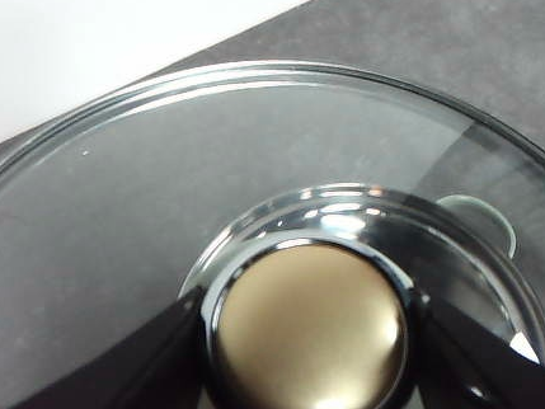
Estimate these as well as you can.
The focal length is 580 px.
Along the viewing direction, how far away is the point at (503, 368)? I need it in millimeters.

89 mm

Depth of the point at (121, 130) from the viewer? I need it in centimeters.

21.0 cm

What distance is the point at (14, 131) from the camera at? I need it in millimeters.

643 mm

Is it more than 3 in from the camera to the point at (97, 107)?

Yep

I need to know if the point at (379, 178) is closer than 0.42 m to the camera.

Yep

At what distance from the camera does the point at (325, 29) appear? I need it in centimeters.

75.7 cm

